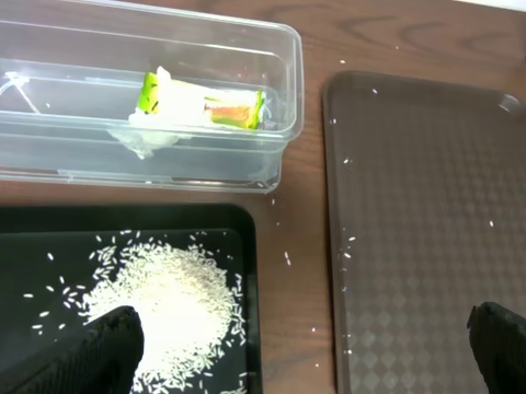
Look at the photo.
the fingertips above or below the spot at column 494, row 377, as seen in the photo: Above.
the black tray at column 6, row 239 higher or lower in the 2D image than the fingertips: Higher.
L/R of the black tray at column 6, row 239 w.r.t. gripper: Left.
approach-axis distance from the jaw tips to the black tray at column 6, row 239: 19.2 centimeters.
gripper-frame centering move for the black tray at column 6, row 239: 26.3 centimeters to the left, 9.8 centimeters down.
